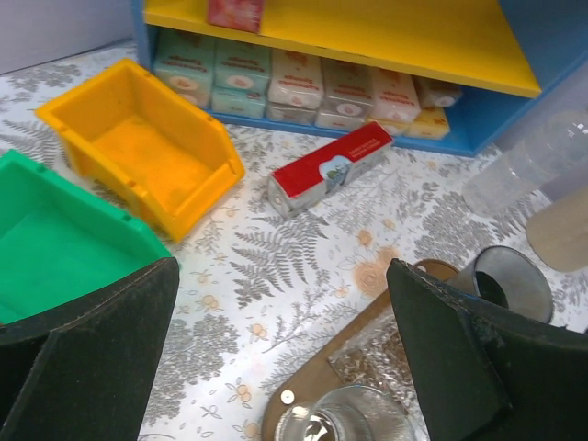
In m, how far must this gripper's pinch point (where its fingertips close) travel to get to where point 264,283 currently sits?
0.26

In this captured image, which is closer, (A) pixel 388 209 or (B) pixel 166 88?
(B) pixel 166 88

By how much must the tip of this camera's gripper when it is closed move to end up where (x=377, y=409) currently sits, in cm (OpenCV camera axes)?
(6.6, 11.4, 10.6)

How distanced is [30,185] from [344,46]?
35.2 centimetres

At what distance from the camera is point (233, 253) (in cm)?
41.3

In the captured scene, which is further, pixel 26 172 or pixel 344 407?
pixel 26 172

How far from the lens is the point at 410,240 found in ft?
1.58

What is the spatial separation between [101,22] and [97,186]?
0.26 m

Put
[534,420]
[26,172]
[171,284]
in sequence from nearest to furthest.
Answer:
1. [534,420]
2. [171,284]
3. [26,172]

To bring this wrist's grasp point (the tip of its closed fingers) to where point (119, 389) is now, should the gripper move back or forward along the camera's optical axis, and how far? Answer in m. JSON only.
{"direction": "back", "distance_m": 0.050}

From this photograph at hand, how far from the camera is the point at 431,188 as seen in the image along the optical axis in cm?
53.5

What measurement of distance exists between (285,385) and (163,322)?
242 mm

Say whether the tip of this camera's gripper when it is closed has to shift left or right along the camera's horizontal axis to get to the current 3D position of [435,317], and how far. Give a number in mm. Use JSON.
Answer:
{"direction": "right", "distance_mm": 45}

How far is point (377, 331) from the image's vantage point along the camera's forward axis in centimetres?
30.3

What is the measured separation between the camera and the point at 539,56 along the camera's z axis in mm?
471

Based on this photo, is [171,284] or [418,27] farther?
[418,27]

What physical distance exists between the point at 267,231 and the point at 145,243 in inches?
6.00

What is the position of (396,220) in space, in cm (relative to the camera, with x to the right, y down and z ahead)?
(15.0, -0.5, 49.2)

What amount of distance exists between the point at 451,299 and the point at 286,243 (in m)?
0.34

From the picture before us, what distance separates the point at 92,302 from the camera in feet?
0.31

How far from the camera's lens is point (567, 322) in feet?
1.60

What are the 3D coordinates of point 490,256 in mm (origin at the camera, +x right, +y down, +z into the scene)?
(195, 31, 342)

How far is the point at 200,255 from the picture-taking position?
15.78 inches

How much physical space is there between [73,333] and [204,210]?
0.33m

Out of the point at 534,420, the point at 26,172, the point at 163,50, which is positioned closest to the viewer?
the point at 534,420

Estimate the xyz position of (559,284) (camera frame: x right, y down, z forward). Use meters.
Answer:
(0.395, 0.087, 0.514)

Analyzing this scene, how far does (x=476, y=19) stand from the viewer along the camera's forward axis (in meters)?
0.50
